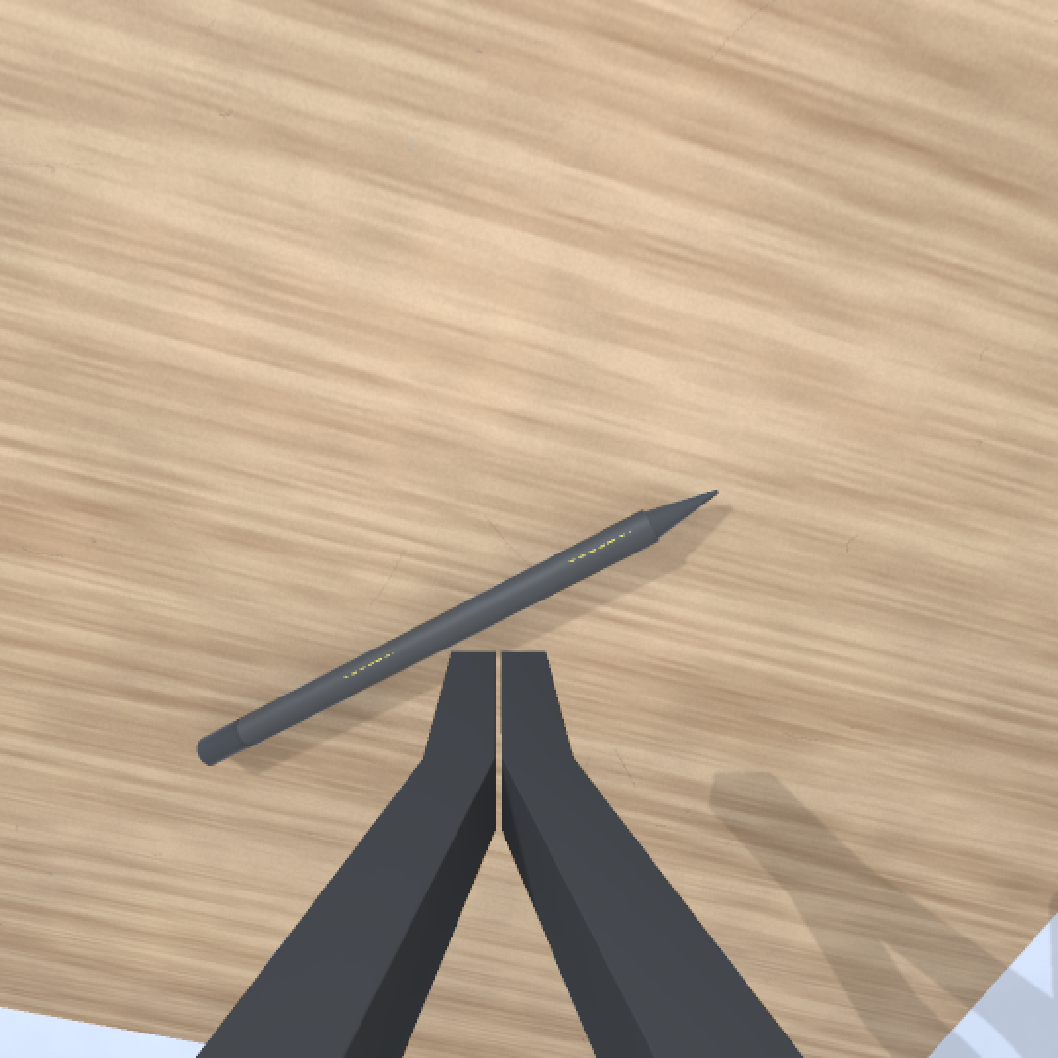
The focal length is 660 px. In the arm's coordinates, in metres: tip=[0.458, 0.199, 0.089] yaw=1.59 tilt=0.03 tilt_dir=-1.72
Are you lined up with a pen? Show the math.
Pen: pixel (449, 627)
Where the gripper would land: (504, 544)
Offset right in the picture ≈ -0.013 m
Offset up in the picture ≈ -0.018 m
Picture right, in the arm's axes = (cos(yaw), sin(yaw)) = (cos(1.59), sin(1.59)) = (-0.019, 1.000)
Picture up, in the arm's axes = (-sin(yaw), cos(yaw)) = (-1.000, -0.019)
Move = offset right * picture right + offset up * picture up = -0.013 * (-0.019, 1.000) + (-0.018) * (-1.000, -0.019) = (0.018, -0.013) m
Target = tip + move = (0.458, 0.199) + (0.018, -0.013) = (0.476, 0.186) m
Length of the move = sqrt(0.018^2 + (-0.013)^2) = 0.022 m
Lined up (within 0.02 m)? 0.022 >= 0.02, so no
